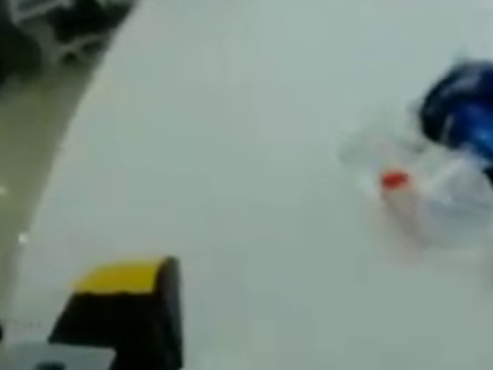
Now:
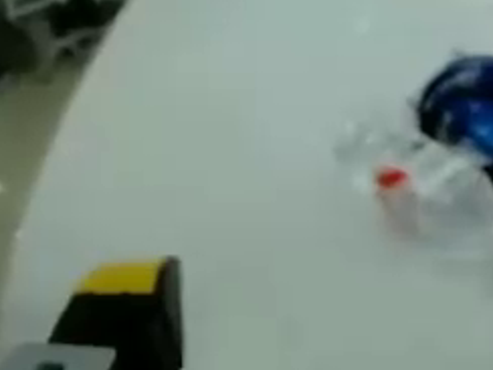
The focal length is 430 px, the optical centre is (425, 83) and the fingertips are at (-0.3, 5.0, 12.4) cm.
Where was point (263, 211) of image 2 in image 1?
[268, 212]
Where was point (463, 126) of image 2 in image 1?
[464, 130]
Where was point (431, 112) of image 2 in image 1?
[433, 116]
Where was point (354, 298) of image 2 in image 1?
[357, 296]
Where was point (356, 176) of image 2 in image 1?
[359, 179]
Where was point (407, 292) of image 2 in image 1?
[408, 290]
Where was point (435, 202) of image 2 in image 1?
[436, 204]
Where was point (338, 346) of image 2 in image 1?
[340, 343]
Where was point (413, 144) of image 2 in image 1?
[415, 148]
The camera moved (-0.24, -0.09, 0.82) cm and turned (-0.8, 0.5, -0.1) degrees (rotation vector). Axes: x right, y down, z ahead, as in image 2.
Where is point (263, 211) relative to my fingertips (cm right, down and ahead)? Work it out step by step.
Same point in image 1: (268, 212)
Lens distortion: too large to triangulate
Estimated depth ≈ 32.0 cm
Right of the camera ≈ -13.1 cm
Down from the camera ≈ 10.4 cm
Offset = (right, down, depth) − fingertips = (-13.1, 10.4, 32.0) − (-0.3, 5.0, 12.4) = (-12.8, 5.4, 19.6) cm
Would the fingertips close on that exact spot? no
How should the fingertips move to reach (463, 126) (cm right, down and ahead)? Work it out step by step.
Same point in image 1: (464, 130)
Lens distortion: small
Corrected for the turn = (464, 130) rotated by (0.8, -0.5, 0.1) degrees = (460, 124)
Shift in x = 460 − 463 = -3 px, too small to triangulate
Estimated depth ≈ 37.3 cm
Right of the camera = (x − centre x) × depth ÷ focal length = (463 − 425) × 37.3 ÷ 430 = 3.3 cm
Down from the camera = (y − centre y) × depth ÷ focal length = (126 − 83) × 37.3 ÷ 430 = 3.7 cm
Offset = (right, down, depth) − fingertips = (3.3, 3.7, 37.3) − (-0.3, 5.0, 12.4) = (3.6, -1.3, 24.9) cm
Would the fingertips close on that exact spot? no
